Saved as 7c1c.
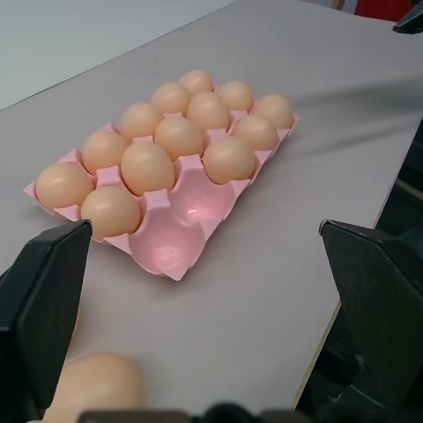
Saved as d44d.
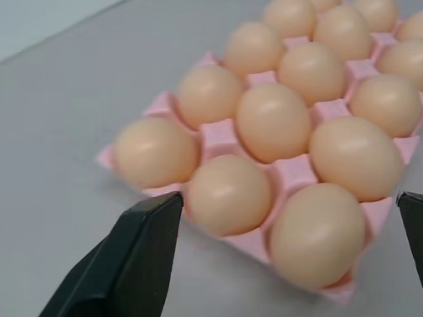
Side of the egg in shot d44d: right.
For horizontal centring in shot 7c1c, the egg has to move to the right.
